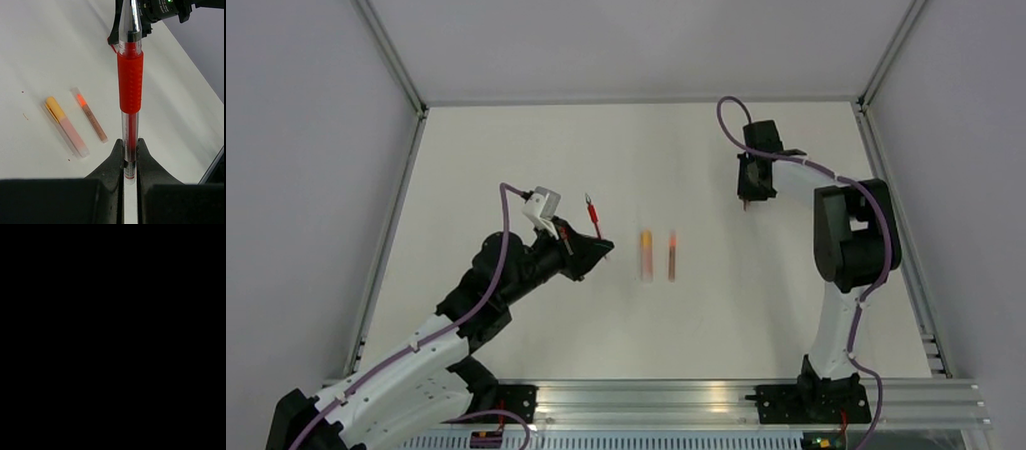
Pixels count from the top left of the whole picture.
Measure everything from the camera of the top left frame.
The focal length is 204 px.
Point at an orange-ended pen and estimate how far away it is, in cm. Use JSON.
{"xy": [66, 126], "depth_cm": 33.9}
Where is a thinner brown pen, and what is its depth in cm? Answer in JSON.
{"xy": [89, 122], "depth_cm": 37.9}
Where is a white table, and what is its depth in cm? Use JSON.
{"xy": [21, 50], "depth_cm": 36.6}
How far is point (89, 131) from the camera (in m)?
0.372
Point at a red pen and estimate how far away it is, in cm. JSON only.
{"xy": [130, 80], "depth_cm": 8.9}
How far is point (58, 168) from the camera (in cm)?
31.4
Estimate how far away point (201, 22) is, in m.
0.707
